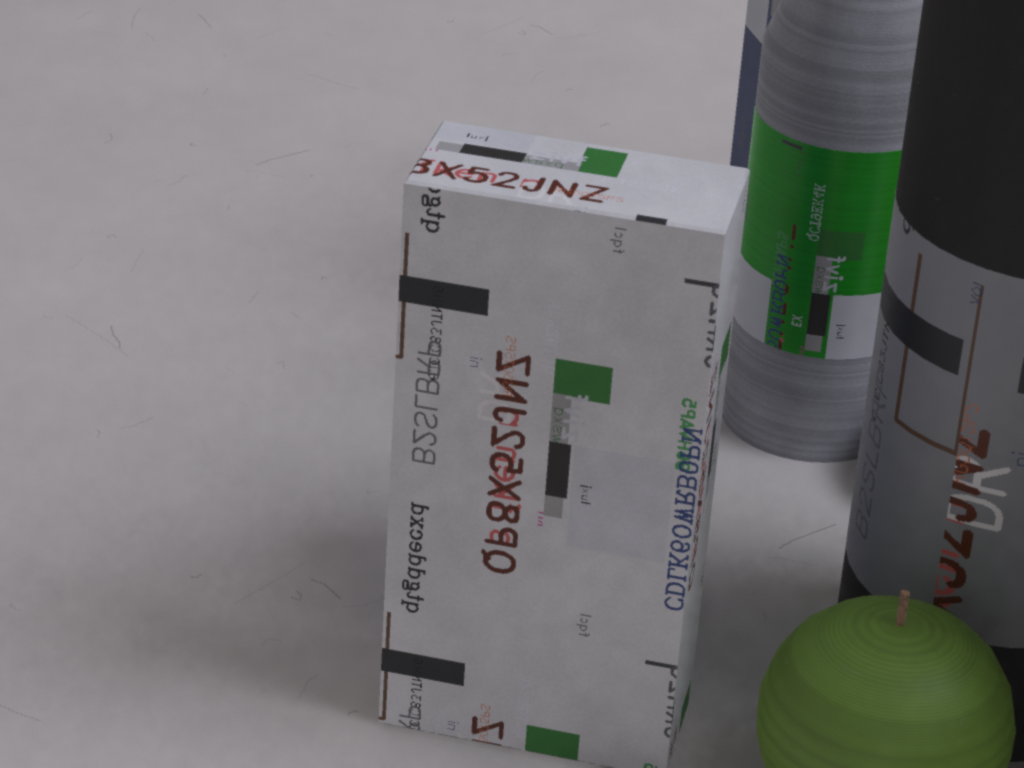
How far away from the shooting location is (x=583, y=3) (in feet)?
4.269

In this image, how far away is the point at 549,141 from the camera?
76.9 cm

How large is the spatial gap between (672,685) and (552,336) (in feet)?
0.364

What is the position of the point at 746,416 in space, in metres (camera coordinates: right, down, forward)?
(0.079, 0.011, 0.974)

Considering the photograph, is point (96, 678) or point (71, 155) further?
point (71, 155)

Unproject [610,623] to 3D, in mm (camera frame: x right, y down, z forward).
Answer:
(27, 66, 795)

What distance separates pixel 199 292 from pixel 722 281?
0.346 metres

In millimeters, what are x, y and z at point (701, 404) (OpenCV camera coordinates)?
(49, 5, 755)

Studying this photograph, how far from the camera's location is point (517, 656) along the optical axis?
2.650 feet

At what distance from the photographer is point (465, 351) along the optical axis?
0.764 m

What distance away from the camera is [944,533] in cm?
80.2

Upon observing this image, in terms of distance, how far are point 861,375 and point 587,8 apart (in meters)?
0.387

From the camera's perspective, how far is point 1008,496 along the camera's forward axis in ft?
2.588

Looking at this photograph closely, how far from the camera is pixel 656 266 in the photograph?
0.739m

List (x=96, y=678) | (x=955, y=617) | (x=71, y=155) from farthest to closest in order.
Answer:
(x=71, y=155)
(x=96, y=678)
(x=955, y=617)

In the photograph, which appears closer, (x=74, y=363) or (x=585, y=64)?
(x=74, y=363)

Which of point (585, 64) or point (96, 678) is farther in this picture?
point (585, 64)

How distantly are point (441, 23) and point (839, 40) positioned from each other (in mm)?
398

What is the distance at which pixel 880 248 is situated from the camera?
36.70 inches

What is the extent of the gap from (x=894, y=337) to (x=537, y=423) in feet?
0.344

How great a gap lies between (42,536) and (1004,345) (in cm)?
31.4

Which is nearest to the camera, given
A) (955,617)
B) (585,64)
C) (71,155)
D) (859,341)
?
(955,617)

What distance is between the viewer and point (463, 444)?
778 millimetres
